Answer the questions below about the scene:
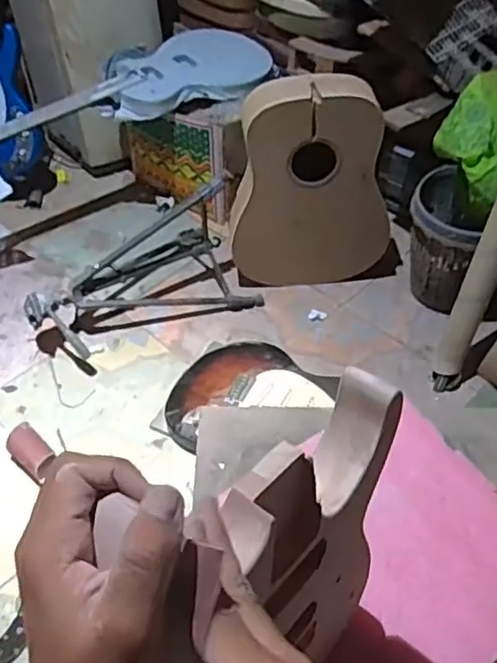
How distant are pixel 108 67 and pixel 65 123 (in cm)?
26.4

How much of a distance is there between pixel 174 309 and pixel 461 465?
93.1cm

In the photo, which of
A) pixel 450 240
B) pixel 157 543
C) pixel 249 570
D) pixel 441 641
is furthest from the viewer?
pixel 450 240

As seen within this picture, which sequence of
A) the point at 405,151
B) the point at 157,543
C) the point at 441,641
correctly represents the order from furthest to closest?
1. the point at 405,151
2. the point at 441,641
3. the point at 157,543

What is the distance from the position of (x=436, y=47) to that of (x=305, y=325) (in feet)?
2.24

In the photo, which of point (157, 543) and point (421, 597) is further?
point (421, 597)

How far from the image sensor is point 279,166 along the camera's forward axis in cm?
135.2

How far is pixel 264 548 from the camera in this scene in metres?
0.36

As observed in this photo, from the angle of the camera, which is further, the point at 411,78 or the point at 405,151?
the point at 405,151

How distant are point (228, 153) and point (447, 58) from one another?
1.813 ft

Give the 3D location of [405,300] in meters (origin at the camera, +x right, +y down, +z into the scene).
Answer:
(0.392, -0.075, 1.553)

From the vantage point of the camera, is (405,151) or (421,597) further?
(405,151)

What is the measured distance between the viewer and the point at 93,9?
162.9cm

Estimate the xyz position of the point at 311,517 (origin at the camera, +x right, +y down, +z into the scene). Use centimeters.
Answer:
(4.3, 12.7, 41.5)

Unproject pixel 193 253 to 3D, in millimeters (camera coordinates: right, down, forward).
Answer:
(-138, -195, 1588)

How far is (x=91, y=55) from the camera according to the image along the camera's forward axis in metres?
1.67

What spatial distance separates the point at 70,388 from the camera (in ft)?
4.58

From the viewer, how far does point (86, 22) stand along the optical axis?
63.95 inches

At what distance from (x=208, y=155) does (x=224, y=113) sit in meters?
0.11

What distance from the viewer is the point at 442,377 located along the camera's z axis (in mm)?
1363

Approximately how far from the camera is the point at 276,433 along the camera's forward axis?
2.749 ft

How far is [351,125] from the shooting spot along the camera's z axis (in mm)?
1296

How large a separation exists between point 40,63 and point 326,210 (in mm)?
1017
